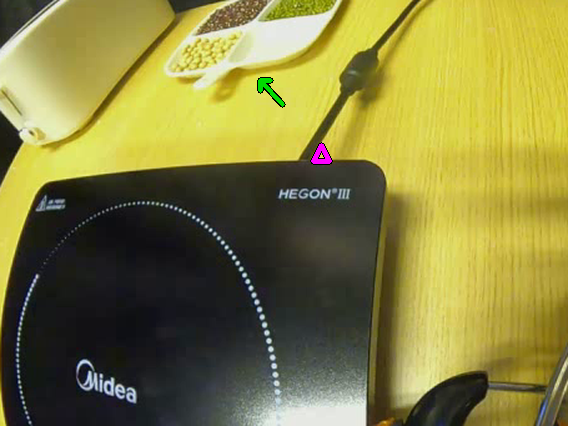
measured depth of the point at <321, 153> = 24.6 cm.
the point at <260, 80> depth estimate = 30.2 cm.
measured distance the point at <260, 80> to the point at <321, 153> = 10.4 cm.
